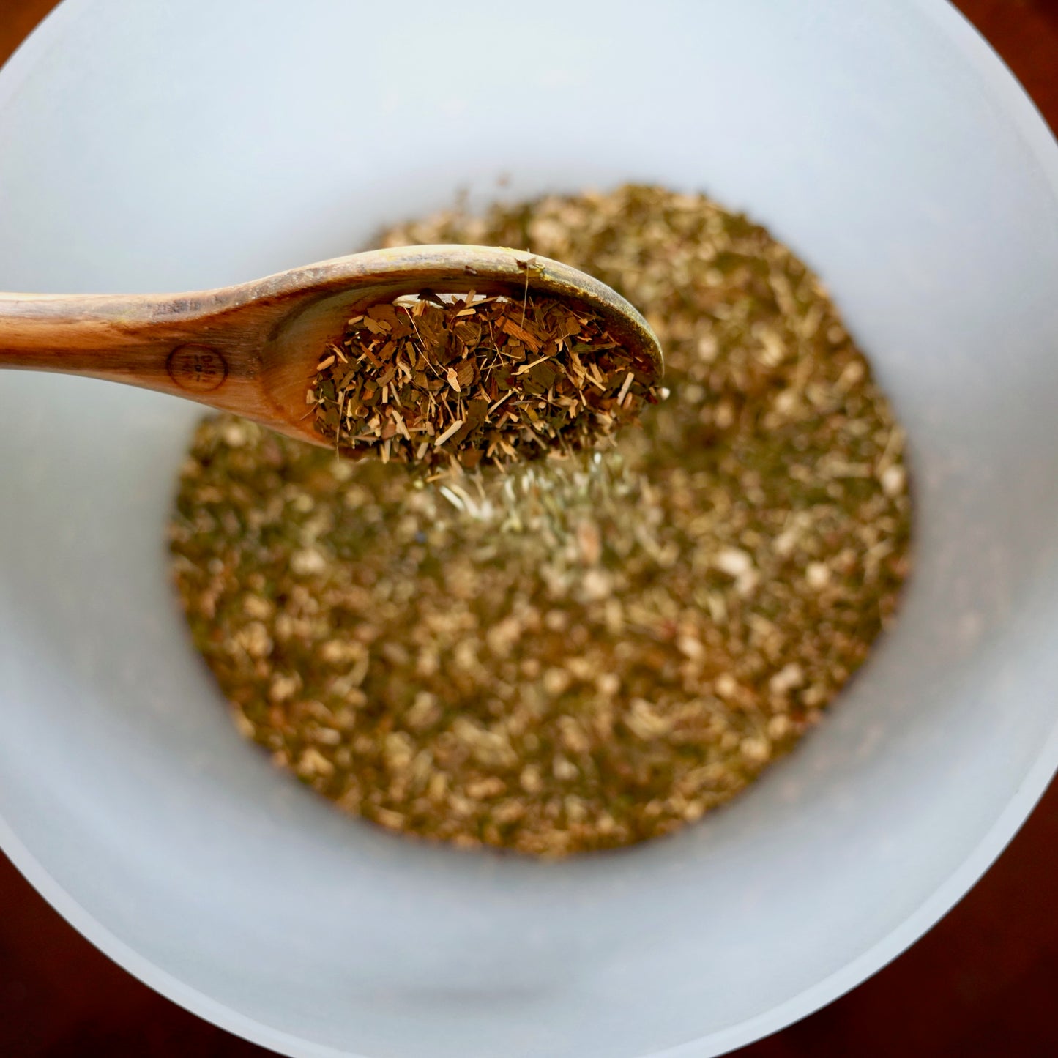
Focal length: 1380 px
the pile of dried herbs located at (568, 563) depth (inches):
9.4
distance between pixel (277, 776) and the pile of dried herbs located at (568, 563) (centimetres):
6.3
